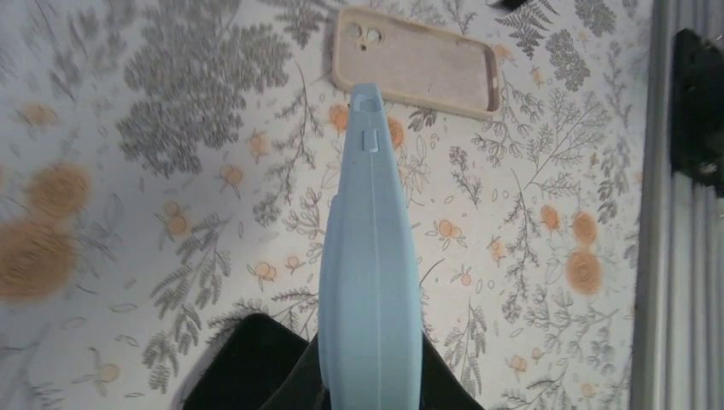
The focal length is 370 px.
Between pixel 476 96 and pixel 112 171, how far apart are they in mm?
287

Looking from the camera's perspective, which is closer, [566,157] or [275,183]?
[275,183]

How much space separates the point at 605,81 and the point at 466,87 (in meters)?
0.187

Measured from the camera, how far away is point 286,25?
0.957 feet

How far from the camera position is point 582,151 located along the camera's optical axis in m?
0.359

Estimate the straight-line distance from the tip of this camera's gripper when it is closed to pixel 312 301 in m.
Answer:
0.158

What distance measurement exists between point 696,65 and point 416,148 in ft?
1.283

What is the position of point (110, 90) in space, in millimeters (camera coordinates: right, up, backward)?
(-165, 74, -239)

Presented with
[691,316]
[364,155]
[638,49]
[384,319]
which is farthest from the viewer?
[638,49]

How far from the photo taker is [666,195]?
377 millimetres

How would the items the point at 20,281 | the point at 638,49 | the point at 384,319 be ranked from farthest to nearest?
the point at 638,49
the point at 20,281
the point at 384,319

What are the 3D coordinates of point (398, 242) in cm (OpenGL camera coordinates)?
(0.7, -0.7, -7.0)

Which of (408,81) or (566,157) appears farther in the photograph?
(566,157)

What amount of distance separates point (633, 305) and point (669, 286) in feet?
0.164

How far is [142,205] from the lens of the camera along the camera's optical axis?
0.750 feet

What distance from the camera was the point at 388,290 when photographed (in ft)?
0.211

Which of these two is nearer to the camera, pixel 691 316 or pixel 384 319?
pixel 384 319

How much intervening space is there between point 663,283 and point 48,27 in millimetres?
534

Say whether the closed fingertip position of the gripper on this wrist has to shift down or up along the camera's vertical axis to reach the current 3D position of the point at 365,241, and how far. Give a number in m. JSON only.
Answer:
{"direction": "up", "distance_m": 0.027}

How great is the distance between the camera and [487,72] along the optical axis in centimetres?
34.1

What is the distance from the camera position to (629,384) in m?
0.309

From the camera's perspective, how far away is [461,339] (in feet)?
0.894

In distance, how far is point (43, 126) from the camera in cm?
22.2

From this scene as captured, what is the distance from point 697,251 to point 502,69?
27.1 cm

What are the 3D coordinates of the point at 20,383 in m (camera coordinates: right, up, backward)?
(-0.178, -0.093, -0.191)

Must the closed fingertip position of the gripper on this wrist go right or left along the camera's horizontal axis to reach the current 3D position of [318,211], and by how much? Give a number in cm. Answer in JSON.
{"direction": "left", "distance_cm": 3.4}

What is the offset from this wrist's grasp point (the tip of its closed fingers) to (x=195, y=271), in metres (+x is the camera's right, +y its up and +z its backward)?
(-0.107, -0.007, -0.134)
